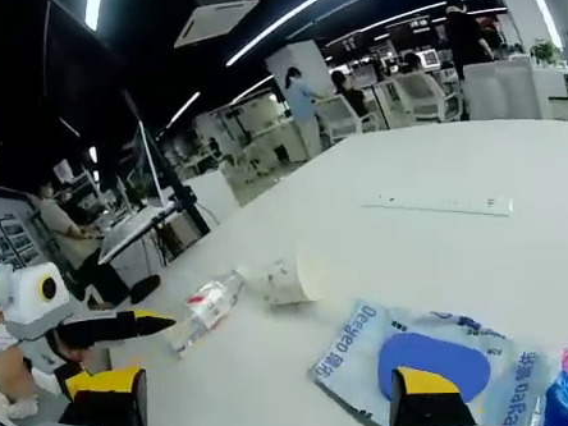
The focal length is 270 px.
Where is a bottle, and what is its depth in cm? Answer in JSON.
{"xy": [213, 301], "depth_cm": 38.5}
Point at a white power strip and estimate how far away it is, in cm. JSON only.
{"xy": [457, 207], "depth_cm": 35.0}
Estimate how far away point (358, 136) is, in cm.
104.5
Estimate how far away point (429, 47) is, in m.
2.017
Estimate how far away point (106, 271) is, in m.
1.730
